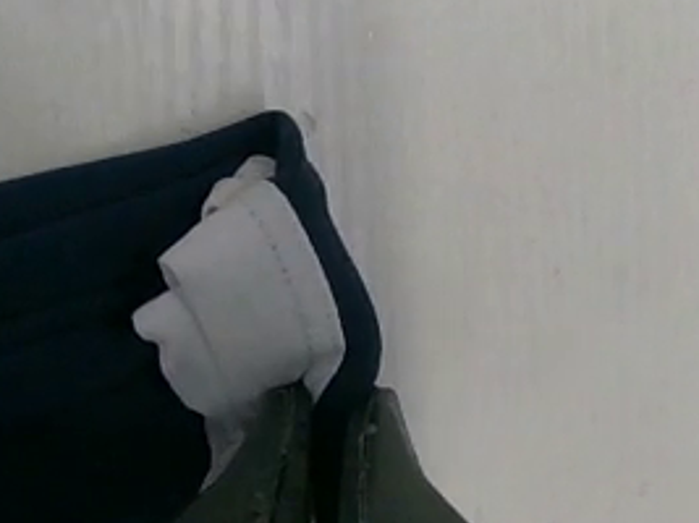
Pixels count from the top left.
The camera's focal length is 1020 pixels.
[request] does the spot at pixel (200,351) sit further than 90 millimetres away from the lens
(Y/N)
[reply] Y
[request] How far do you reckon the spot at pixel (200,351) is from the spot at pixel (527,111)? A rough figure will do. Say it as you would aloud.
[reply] sixty-five millimetres
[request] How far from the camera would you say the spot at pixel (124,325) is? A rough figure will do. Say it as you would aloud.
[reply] one hundred forty-one millimetres
